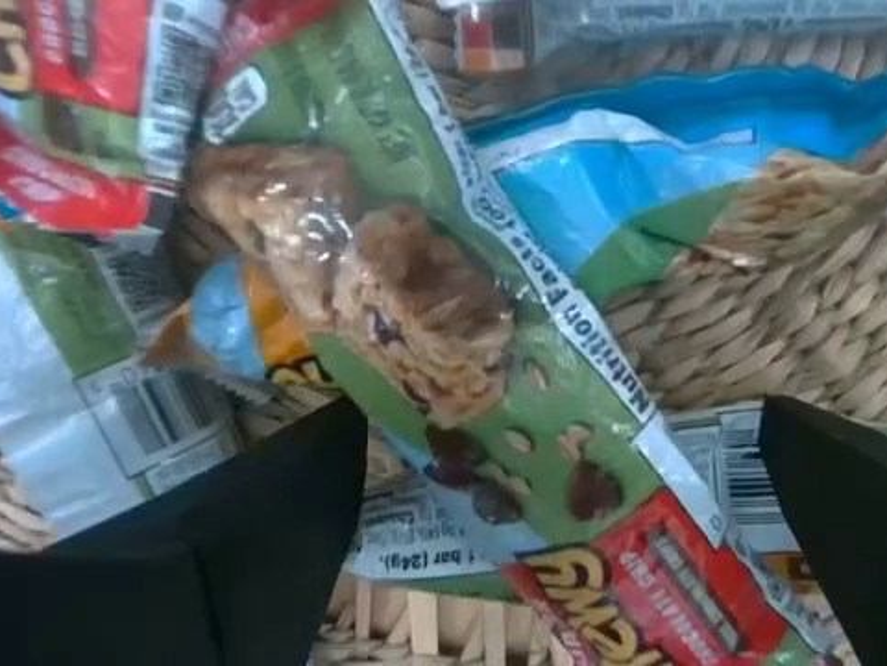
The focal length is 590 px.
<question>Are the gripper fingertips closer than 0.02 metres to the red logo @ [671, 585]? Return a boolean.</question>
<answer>False</answer>
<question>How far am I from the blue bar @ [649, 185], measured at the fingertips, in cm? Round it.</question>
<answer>5</answer>
